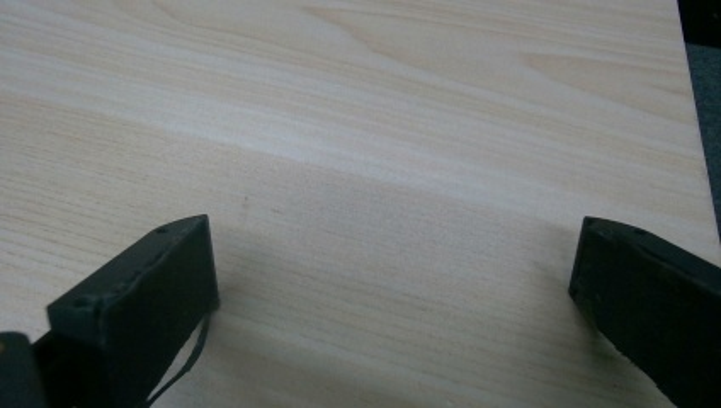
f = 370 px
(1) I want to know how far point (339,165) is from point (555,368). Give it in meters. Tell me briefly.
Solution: A straight line from point (339,165) to point (555,368) would be 0.079 m long.
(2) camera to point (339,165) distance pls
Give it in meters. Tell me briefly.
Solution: The z-distance from the camera to point (339,165) is 0.115 m.
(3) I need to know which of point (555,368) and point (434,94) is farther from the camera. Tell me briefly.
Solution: Of the two, point (555,368) and point (434,94), the farther is point (434,94).
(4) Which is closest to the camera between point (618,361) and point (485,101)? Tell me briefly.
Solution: Between point (618,361) and point (485,101), the one more in the foreground is point (618,361).
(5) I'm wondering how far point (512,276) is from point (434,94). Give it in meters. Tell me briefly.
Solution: The real-world distance between point (434,94) and point (512,276) is approximately 0.066 m.
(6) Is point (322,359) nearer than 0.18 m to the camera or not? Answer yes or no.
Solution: Yes
